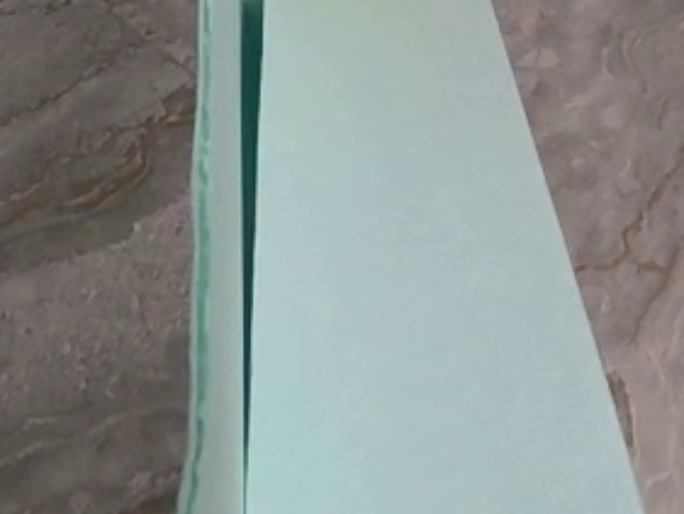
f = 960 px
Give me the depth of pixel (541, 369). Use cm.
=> About 10.0 centimetres.
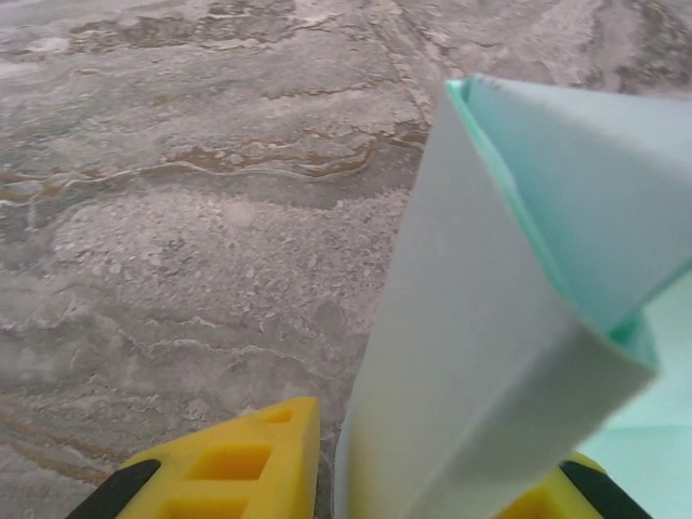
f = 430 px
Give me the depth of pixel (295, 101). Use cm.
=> About 20.3 centimetres.
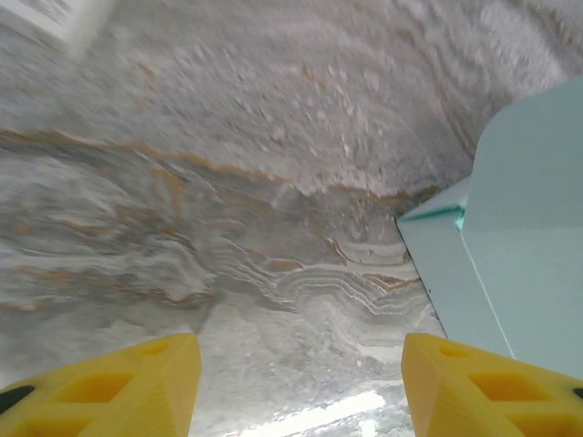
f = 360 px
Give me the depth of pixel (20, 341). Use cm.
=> About 11.6 centimetres.
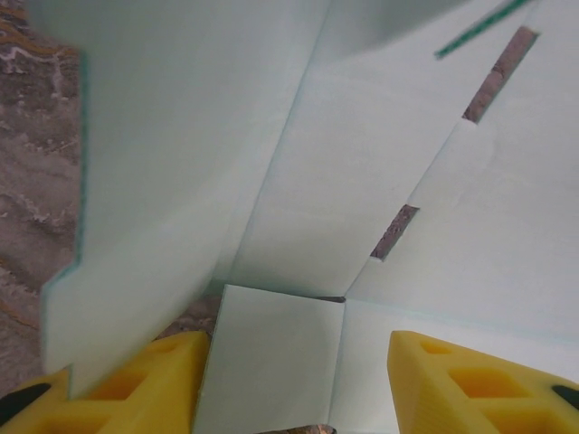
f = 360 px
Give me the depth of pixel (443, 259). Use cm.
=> About 10.6 centimetres.
